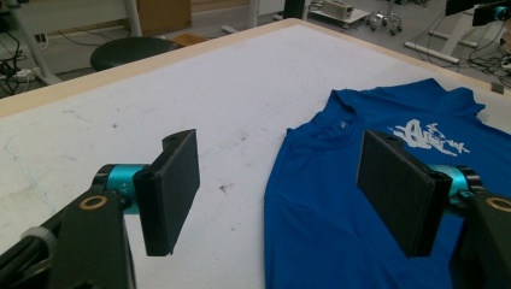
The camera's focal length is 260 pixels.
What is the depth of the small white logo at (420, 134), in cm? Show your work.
Real span ≈ 9.4 cm
Edges: (389, 128), (463, 143)
Apparent span = sqrt((463 - 389)^2 + (143 - 128)^2) = 76 px
Distance from the camera = focal length * real span / apparent span = 260 * 9.4 / 76 = 32.2 cm
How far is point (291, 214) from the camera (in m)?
0.232
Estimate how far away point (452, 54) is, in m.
2.330
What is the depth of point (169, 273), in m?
0.188
